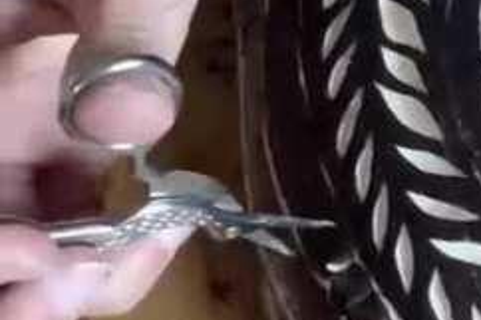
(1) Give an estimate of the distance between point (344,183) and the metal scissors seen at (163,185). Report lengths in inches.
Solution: 2.3
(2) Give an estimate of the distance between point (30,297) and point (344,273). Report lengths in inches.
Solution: 3.5
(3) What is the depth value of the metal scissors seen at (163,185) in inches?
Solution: 31.3
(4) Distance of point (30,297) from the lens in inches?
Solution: 31.2
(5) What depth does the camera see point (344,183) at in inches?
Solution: 32.7
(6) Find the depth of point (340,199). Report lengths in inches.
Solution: 32.8
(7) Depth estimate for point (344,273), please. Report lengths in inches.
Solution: 32.7
